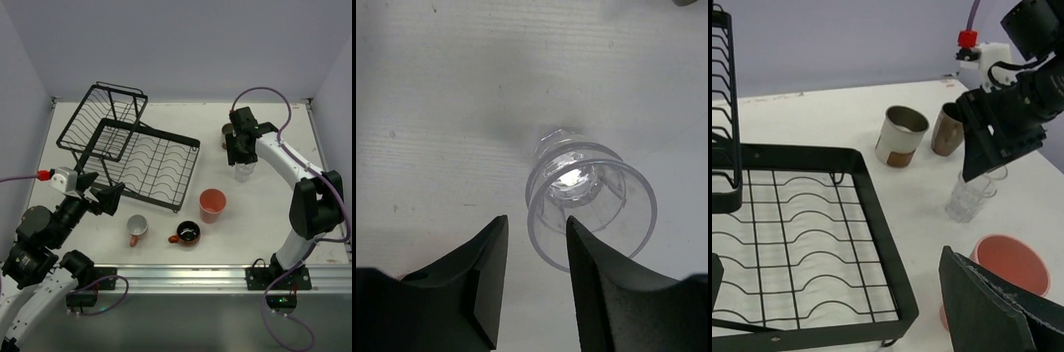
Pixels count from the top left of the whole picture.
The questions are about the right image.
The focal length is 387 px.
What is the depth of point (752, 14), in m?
0.655
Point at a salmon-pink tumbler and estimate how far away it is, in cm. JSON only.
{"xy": [1009, 263], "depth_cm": 46.1}
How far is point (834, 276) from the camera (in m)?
0.480
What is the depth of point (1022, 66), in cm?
43.8
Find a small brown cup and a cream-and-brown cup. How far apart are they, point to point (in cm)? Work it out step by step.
Small brown cup: pixel (950, 128), depth ≈ 69.2 cm
Cream-and-brown cup: pixel (902, 136), depth ≈ 63.3 cm
Offset in the image plane ≈ 9.7 cm
Depth offset = 69.2 − 63.3 = 5.9 cm
Distance = √(offset in the image plane² + depth offset²) = √(9.7² + 5.9²) = 11.4 cm
